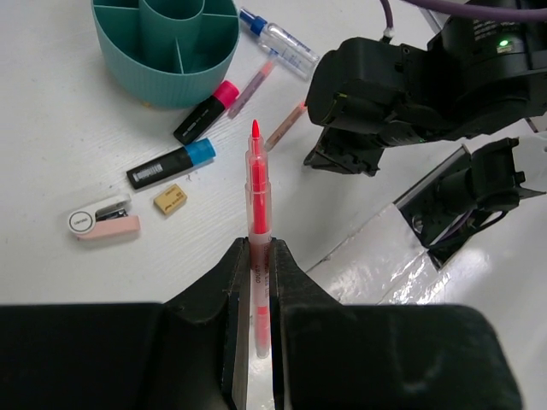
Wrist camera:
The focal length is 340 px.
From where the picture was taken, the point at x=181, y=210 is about 16 in away.
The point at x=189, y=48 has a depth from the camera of 14 in.
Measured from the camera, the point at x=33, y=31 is 15 in away.
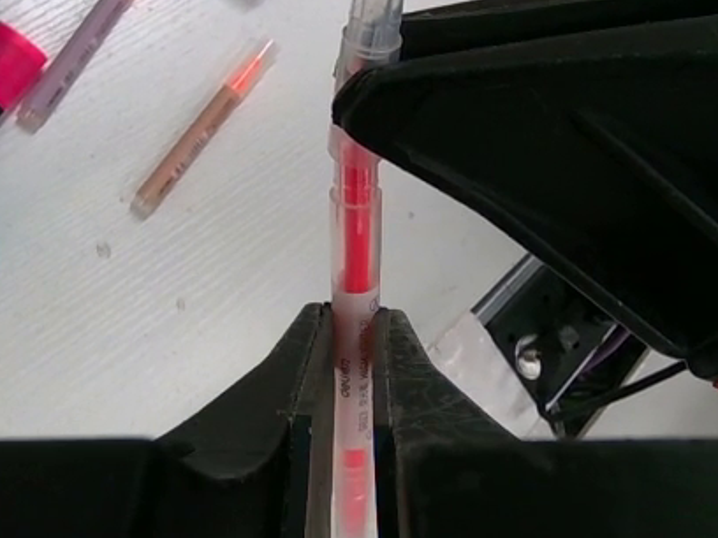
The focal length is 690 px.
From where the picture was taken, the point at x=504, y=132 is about 4 in away.
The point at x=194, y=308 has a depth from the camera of 14 in.
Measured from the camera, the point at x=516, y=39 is 4 in away.
